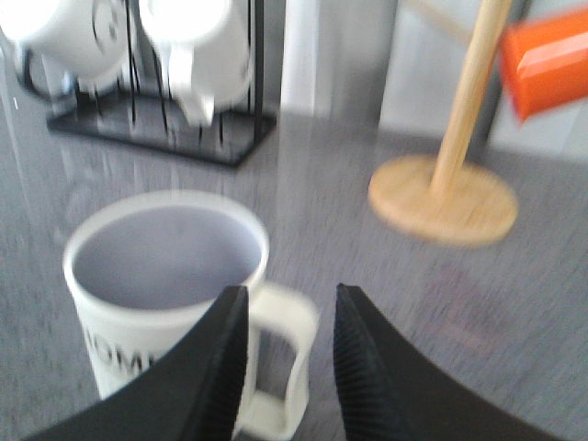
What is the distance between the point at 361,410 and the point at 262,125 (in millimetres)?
471

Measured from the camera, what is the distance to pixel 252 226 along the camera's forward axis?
0.692 feet

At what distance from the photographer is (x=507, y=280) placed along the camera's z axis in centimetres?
33.5

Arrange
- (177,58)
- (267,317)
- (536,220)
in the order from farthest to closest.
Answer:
(536,220) > (177,58) > (267,317)

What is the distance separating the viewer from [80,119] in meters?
0.512

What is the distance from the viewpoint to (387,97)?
1.834 feet

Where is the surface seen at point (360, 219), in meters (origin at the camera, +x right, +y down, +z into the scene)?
(0.061, 0.008, 0.392)

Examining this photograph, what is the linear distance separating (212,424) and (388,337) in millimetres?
36

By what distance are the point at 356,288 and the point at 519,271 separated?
0.281 m

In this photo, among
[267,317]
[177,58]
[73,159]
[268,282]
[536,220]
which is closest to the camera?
[267,317]

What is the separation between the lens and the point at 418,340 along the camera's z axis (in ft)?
0.929

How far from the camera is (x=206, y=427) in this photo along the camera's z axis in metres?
0.064

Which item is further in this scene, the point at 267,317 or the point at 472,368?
the point at 472,368

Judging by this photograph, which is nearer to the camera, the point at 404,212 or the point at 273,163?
the point at 404,212

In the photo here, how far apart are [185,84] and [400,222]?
8.24 inches

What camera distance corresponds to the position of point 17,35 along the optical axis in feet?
1.336

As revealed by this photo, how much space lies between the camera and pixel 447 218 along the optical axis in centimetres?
38.2

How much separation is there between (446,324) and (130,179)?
11.95 inches

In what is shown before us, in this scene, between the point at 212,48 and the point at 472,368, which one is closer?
the point at 472,368

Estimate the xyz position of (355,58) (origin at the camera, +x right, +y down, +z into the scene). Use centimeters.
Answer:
(7.8, -18.4, 55.3)

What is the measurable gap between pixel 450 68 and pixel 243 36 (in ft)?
0.817

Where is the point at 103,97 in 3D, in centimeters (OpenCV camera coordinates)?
(-22.6, -13.5, 55.1)

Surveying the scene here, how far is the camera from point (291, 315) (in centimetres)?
18.4
